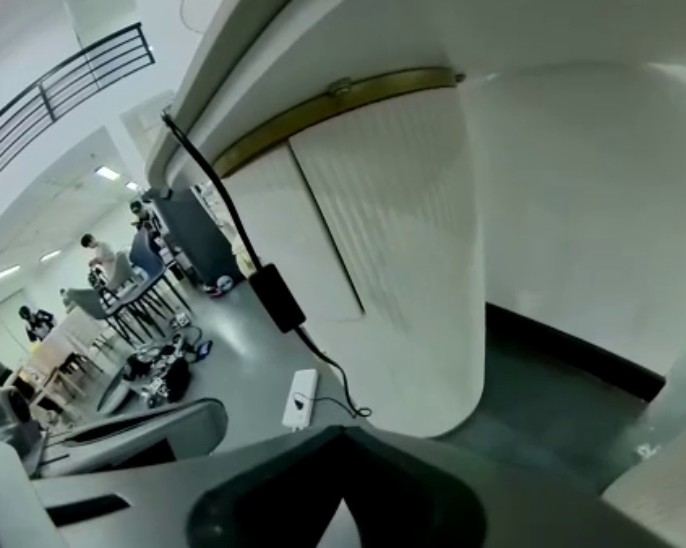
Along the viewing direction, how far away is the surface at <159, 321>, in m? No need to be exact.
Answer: 2.02 metres
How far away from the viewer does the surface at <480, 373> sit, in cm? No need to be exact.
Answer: 52 centimetres
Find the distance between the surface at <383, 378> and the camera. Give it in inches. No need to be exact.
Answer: 16 inches
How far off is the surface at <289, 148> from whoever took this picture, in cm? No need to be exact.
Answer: 23 centimetres
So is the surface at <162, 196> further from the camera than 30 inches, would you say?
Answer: Yep
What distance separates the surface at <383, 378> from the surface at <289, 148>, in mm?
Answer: 370 millimetres
